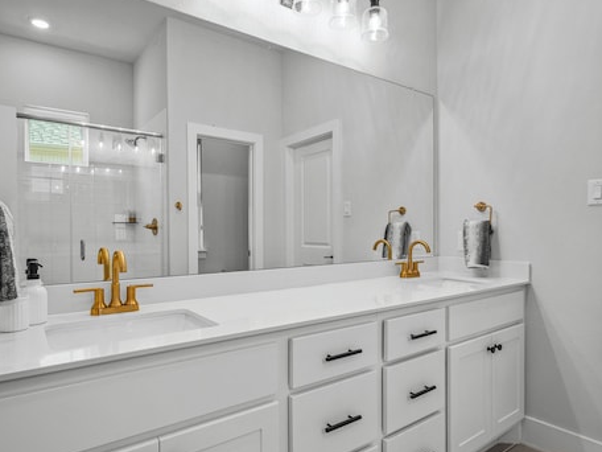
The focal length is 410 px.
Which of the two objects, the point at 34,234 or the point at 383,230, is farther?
the point at 383,230

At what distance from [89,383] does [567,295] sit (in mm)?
2066

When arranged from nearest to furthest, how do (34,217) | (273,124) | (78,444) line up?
(78,444) < (34,217) < (273,124)

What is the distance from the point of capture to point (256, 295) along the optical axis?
1.67 metres

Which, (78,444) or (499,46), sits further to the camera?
(499,46)

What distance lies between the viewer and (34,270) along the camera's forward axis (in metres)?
1.15

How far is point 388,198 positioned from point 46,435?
189cm

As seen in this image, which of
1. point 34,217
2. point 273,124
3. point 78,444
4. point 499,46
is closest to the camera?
point 78,444

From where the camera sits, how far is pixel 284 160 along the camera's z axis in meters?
1.85

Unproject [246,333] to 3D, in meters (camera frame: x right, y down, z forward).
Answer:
(-0.15, 0.28, 1.07)

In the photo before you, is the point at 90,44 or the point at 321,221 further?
the point at 321,221

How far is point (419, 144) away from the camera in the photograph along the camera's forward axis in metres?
2.48

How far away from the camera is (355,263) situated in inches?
83.6

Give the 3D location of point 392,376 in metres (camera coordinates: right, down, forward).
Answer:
(0.32, 0.53, 1.43)

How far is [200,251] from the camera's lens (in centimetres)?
160

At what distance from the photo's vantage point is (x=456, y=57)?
2.45 metres

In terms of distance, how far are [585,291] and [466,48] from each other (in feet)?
4.78

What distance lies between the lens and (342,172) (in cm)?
207

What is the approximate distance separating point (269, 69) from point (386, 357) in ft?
4.23

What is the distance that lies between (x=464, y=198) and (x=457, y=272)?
436mm

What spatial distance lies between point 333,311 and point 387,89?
1.49m

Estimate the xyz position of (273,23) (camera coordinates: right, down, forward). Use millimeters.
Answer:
(-122, -897, 1814)

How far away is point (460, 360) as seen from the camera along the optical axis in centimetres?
170
